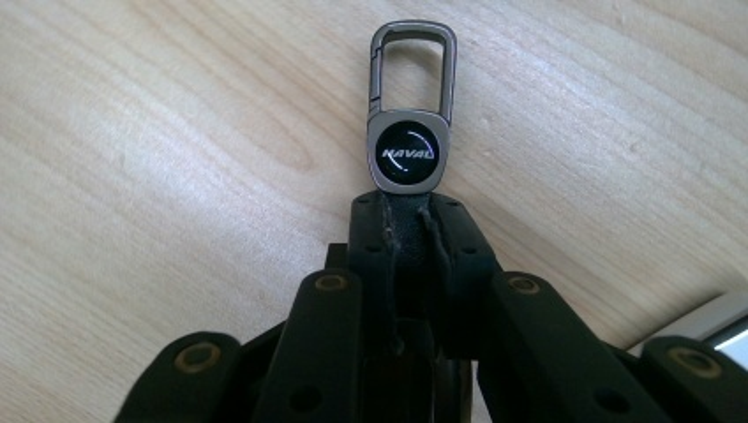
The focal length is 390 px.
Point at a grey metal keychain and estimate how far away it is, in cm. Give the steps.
Location: (408, 133)
Edges: (370, 105), (451, 109)
Size in the image = √((451 - 370)² + (109 - 105)²) = 81 px
Real size ≈ 1.8 cm
Depth = focal length × real size / size in the image = 390 × 1.8 / 81 = 8.7 cm
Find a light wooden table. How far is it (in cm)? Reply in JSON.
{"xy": [159, 159], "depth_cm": 11.2}
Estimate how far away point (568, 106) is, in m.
0.106
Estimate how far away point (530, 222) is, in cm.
11.1
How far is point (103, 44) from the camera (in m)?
0.108
